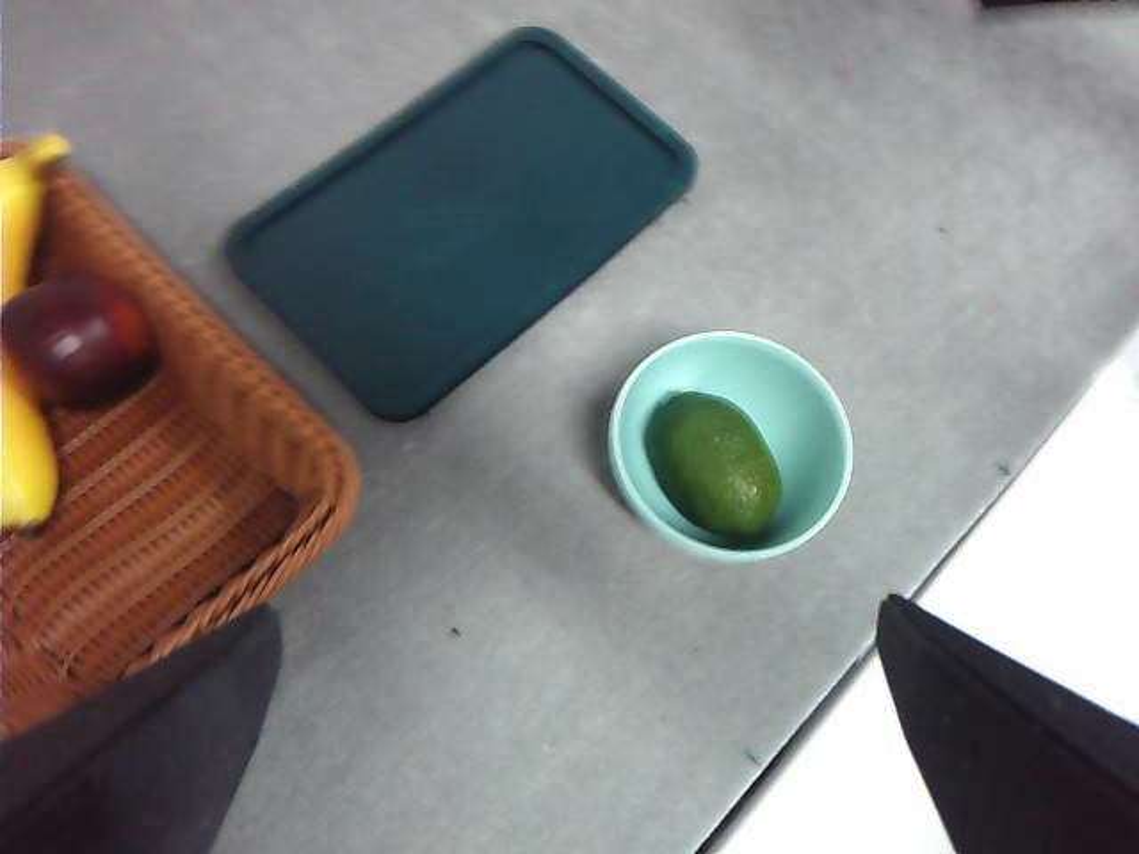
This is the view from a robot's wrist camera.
From the image, estimate how long the avocado really is.
1. 8.2 centimeters 2. 13.9 centimeters
Answer:
1
How wide do my fingers need to spread to hold the avocado?
1. 16.7 centimeters 2. 5.7 centimeters 3. 9.8 centimeters
Answer:
2
